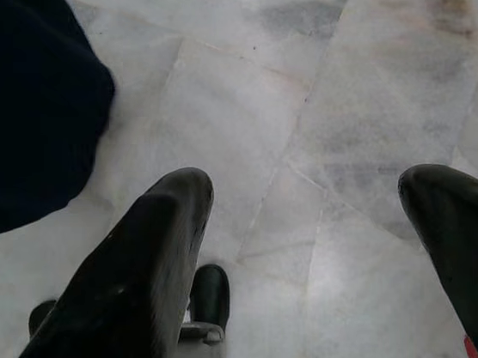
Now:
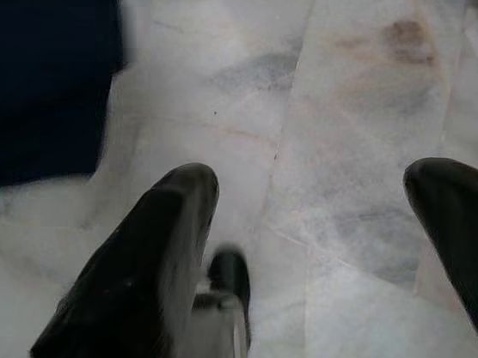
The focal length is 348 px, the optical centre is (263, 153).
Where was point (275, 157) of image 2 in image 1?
[306, 100]
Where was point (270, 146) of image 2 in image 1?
[302, 88]
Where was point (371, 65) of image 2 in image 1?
[411, 28]
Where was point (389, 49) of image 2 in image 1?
[431, 16]
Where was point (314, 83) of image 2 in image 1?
[354, 36]
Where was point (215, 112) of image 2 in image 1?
[254, 47]
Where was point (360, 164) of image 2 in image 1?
[386, 121]
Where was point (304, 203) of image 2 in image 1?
[327, 148]
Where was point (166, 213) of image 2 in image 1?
on the gripper
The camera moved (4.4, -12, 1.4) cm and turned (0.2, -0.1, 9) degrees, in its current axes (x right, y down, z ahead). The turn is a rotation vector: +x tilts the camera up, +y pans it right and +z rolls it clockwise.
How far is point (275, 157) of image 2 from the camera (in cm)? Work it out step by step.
In image 1: (306, 100)
Lens distortion: small
Corrected for the turn = (306, 100) rotated by (-0.2, 0.1, -9) degrees = (298, 95)
Shift in y = 95 - 157 = -62 px
Pixels from centre = 95 - 153 = -58 px
Depth = (focal length * move down - pixels from centre * move ahead) / shift = (348 * (-12) - (-58) * 1.4) / (-62) = (-4176 - (-81.2)) / (-62) = -4094.8 / (-62) = 66.0 cm
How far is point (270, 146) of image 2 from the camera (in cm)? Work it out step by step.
In image 1: (302, 88)
Lens distortion: small
Corrected for the turn = (302, 88) rotated by (-0.2, 0.1, -9) degrees = (292, 84)
Shift in y = 84 - 146 = -62 px
Pixels from centre = 84 - 153 = -69 px
Depth = (focal length * move down - pixels from centre * move ahead) / shift = (348 * (-12) - (-69) * 1.4) / (-62) = (-4176 - (-96.6)) / (-62) = -4079.4 / (-62) = 65.8 cm
